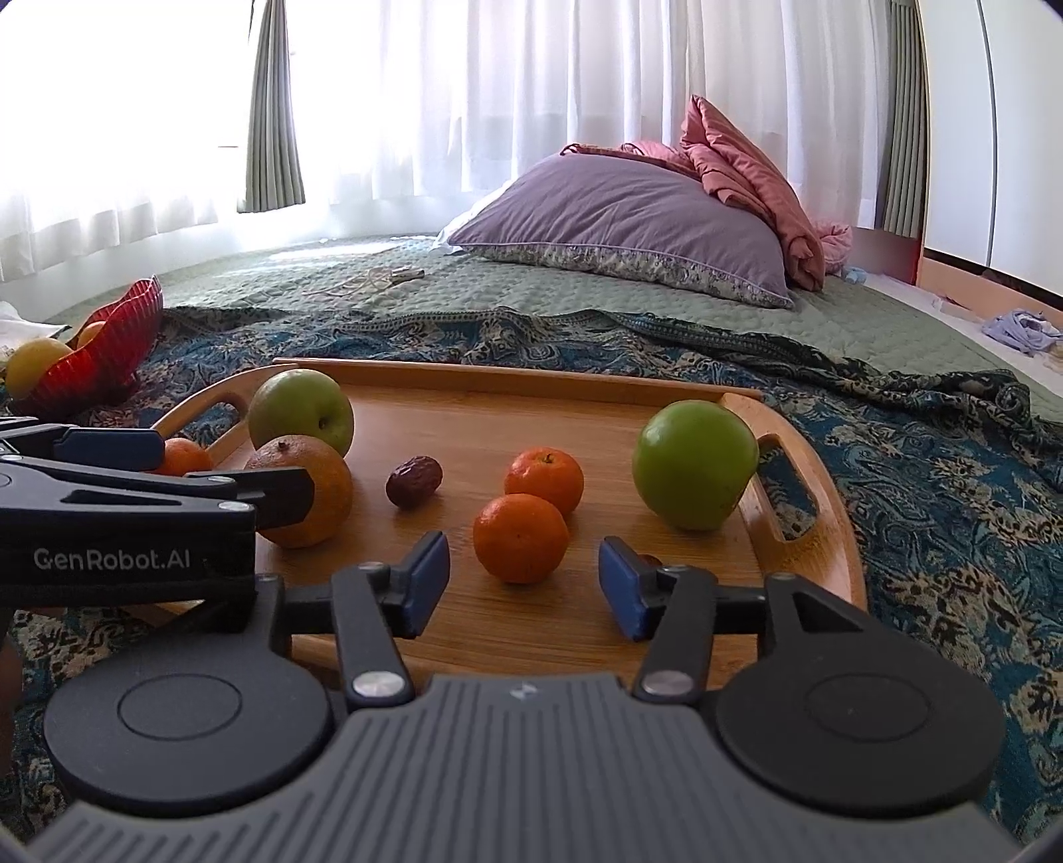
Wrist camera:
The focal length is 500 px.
Query: would the small orange citrus @ 518,534 be more than 2 cm across
Answer yes or no.
Result: Yes
Query: How far from the camera would you say the patterned blanket @ 947,474 is? Give it in cm.
Result: 26.7 cm
Query: Not the pixel distance, the real one: how far is the green apple @ 695,457 from the patterned blanket @ 947,474? Give it in cm.
Result: 25.0 cm
Query: Ranking the red bowl @ 101,382 and the green apple @ 695,457 by distance from the camera, which comes out farther?
Result: The red bowl
